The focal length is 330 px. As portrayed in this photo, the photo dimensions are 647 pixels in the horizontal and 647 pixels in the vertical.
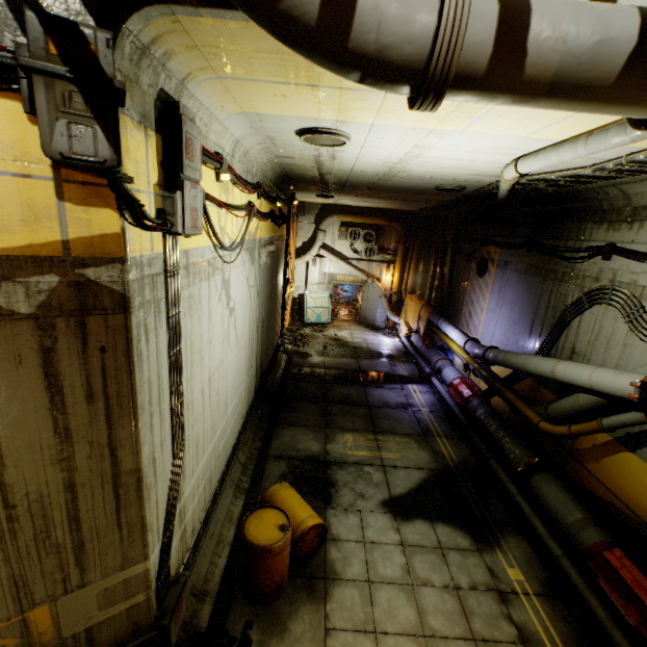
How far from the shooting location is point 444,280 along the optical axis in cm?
1764

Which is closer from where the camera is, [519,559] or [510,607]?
[510,607]

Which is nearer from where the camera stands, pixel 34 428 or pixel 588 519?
pixel 34 428

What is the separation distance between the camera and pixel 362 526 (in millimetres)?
6782

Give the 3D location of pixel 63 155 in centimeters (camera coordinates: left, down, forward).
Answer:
(168, -108, 213)

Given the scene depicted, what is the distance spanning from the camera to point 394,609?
17.5ft

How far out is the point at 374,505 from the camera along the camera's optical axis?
736 cm

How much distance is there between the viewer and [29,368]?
261cm

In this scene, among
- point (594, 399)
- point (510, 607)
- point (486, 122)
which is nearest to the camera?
point (486, 122)

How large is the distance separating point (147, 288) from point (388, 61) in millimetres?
2662

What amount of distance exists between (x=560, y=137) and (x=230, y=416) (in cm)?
716

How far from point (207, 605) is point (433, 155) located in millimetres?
8291

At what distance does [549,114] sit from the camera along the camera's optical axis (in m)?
3.70

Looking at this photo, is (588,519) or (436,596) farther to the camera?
(588,519)

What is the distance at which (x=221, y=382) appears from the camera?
5.99 m

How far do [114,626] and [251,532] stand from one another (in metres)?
1.89

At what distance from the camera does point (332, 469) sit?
8.32 meters

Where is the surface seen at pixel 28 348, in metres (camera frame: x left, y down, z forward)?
(2.30, 0.20, 2.57)

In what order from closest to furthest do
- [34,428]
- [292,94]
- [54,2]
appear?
[54,2], [34,428], [292,94]

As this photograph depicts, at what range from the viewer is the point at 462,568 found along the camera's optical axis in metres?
6.12

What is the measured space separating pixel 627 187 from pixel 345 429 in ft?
29.0

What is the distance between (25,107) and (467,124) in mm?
4422

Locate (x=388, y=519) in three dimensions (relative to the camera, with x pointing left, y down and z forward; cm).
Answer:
(-136, 412, 701)
